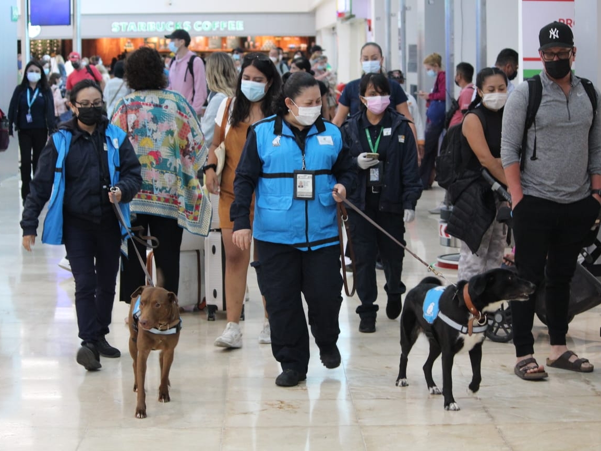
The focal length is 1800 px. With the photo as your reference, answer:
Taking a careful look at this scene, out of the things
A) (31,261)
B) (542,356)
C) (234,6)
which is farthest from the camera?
(234,6)

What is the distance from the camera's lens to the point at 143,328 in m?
8.57

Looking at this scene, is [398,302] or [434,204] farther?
[434,204]

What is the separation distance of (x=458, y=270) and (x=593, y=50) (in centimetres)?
255

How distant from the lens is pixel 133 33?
253 feet

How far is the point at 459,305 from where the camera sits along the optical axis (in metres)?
8.56

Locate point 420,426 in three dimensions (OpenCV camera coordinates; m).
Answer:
(0.56, 0.94, 8.39)

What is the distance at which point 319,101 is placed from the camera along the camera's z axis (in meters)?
9.31

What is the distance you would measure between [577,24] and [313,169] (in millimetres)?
5475

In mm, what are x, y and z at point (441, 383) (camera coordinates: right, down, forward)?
(750, 841, 9615)

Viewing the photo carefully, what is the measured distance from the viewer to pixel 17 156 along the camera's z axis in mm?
32869

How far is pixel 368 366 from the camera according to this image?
34.0 ft

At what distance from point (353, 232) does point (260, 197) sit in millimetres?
2665

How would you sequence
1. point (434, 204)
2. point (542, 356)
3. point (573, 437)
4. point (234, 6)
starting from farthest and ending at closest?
1. point (234, 6)
2. point (434, 204)
3. point (542, 356)
4. point (573, 437)

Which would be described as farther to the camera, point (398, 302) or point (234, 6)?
point (234, 6)

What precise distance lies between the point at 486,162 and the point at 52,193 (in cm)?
275

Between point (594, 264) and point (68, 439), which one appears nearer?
point (68, 439)

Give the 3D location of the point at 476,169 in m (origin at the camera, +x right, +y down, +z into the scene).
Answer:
(1.10, -0.35, 11.31)

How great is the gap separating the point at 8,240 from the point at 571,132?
11092 millimetres

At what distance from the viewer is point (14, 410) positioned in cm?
891

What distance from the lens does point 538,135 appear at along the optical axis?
9308 millimetres

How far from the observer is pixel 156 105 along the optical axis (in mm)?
11307

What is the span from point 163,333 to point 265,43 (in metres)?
69.2
